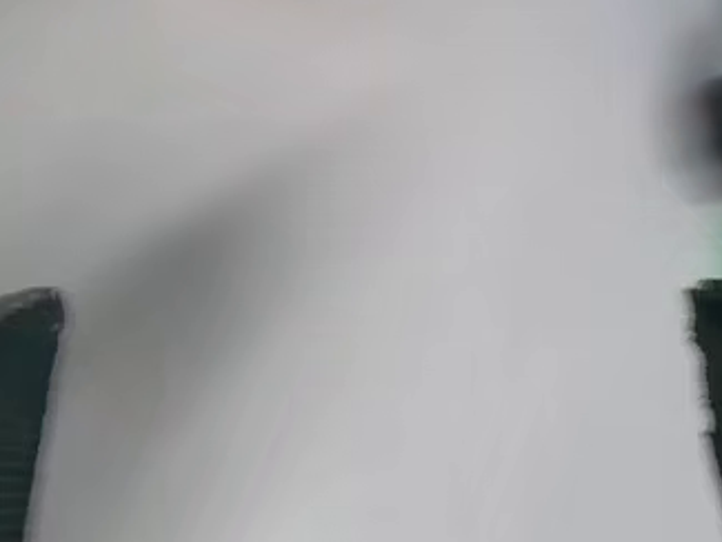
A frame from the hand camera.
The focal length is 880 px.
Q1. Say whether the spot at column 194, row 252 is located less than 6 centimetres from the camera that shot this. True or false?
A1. False.

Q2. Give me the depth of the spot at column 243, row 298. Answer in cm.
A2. Roughly 16.5 centimetres.

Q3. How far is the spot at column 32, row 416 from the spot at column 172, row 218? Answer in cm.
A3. Roughly 7.3 centimetres.

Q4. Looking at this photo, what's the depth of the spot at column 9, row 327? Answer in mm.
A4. Roughly 85 millimetres.

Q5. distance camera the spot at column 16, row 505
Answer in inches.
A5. Roughly 3.2 inches.

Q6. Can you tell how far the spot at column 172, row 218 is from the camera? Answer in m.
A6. Roughly 0.158 metres.

